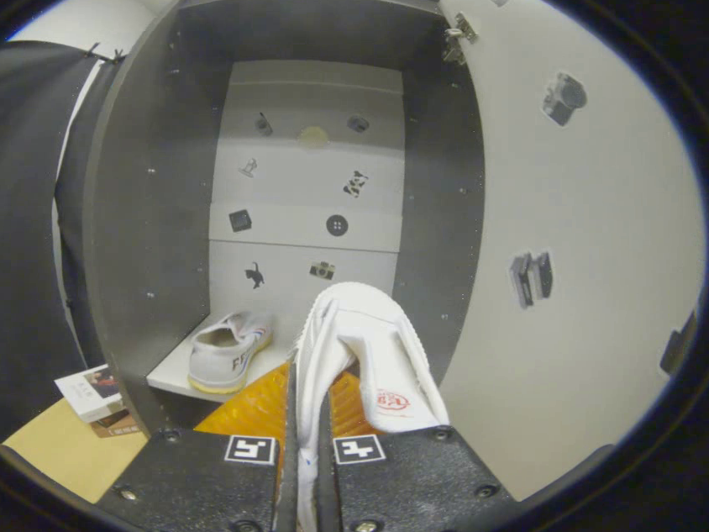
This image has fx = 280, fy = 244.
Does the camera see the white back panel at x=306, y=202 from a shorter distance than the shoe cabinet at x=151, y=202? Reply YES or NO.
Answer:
NO
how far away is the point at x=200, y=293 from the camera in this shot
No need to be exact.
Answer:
The camera is 43cm from the point at x=200, y=293.
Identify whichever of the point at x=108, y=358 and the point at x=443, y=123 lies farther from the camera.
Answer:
The point at x=443, y=123 is more distant.
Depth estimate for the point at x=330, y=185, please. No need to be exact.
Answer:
Somewhere near 48cm.
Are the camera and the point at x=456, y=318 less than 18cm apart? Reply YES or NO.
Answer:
NO
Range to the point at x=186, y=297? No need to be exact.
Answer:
Maybe 36cm.
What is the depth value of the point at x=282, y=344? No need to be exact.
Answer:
It's roughly 42cm from the lens.
